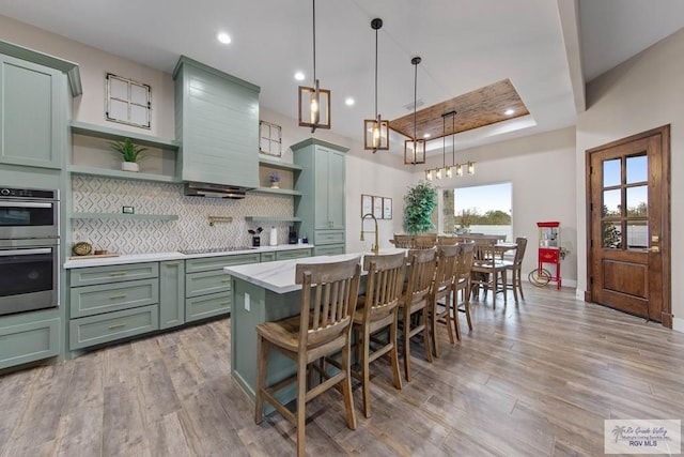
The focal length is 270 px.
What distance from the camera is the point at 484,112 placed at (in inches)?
205

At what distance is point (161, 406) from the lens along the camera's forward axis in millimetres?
1871

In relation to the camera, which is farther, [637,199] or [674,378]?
[637,199]

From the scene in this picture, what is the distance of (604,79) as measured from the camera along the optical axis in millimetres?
3982

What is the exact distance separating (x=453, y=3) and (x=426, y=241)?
3.55 meters

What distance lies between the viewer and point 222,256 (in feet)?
11.2

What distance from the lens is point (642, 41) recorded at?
3.29 m

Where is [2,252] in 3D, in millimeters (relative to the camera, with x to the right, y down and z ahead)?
(-2727, 189, 2166)

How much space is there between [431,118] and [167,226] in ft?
16.2

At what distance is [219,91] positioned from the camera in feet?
11.6

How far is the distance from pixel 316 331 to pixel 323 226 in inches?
132

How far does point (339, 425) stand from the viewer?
169cm

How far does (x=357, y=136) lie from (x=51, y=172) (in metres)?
4.90

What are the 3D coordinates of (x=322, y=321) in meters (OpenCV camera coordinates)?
(-0.12, 0.54, 1.57)

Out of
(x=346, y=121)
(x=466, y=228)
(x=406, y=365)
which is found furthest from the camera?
(x=466, y=228)

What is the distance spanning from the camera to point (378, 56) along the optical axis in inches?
127

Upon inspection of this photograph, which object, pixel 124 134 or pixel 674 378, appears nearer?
pixel 674 378

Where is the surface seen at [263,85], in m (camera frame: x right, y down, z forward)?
(-1.12, -2.05, 3.86)

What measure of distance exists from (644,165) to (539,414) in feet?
12.3

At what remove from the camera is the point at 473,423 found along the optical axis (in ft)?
5.60

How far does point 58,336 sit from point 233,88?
330 cm

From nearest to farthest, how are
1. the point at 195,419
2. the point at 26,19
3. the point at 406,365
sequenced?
the point at 195,419
the point at 406,365
the point at 26,19

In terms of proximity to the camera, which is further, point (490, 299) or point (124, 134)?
point (490, 299)
